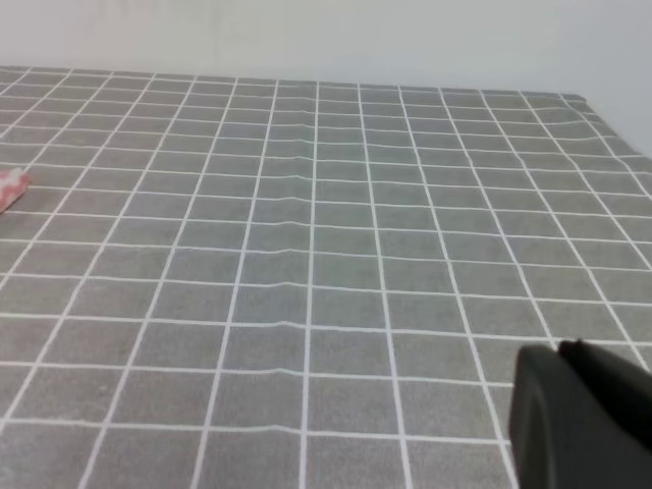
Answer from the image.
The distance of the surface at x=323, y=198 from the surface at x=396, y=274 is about 11.1 centimetres.
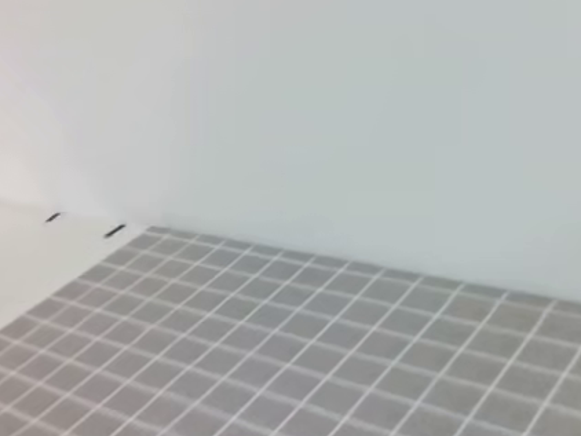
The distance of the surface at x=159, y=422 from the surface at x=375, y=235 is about 26.3 centimetres.
